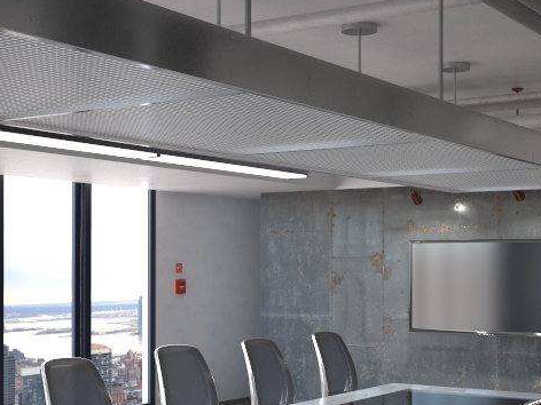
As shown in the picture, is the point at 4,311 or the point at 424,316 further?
the point at 424,316

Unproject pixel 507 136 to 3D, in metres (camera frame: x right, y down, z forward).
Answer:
(1.31, -0.36, 5.64)

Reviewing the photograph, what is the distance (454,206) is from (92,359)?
4.12 meters

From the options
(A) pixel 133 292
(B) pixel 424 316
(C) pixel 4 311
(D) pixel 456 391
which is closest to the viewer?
(D) pixel 456 391

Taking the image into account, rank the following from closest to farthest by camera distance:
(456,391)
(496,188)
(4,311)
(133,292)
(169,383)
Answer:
1. (169,383)
2. (456,391)
3. (496,188)
4. (4,311)
5. (133,292)

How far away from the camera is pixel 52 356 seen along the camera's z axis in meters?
10.3

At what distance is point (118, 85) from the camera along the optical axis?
141 inches

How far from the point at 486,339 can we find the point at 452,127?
564cm

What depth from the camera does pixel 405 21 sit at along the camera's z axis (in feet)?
22.9

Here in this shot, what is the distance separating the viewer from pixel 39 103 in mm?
3968

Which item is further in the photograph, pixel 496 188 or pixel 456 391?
pixel 496 188

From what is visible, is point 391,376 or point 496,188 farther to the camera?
point 391,376

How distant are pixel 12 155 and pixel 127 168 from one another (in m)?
1.32

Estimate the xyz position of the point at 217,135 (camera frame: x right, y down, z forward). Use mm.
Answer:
(-257, -321, 4924)

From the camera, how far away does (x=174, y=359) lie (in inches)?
256

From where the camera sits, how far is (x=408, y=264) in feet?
35.3

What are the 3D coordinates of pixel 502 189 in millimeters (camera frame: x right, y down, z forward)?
(1856, -103, 8150)

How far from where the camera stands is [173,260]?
38.8ft

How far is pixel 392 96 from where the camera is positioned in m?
4.49

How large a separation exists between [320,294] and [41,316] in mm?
3080

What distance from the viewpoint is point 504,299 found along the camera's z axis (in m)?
10.0

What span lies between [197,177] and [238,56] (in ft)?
20.9

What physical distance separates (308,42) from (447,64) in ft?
4.48
